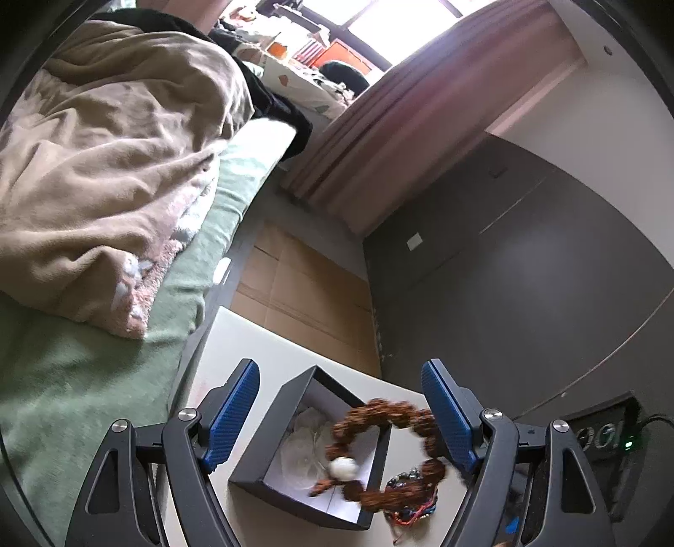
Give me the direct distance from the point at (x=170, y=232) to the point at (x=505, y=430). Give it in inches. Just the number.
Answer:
12.2
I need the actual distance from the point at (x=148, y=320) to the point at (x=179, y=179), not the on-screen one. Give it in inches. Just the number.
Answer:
7.6
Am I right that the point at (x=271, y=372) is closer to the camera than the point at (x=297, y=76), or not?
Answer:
yes
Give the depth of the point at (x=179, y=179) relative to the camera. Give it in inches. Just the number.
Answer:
10.5
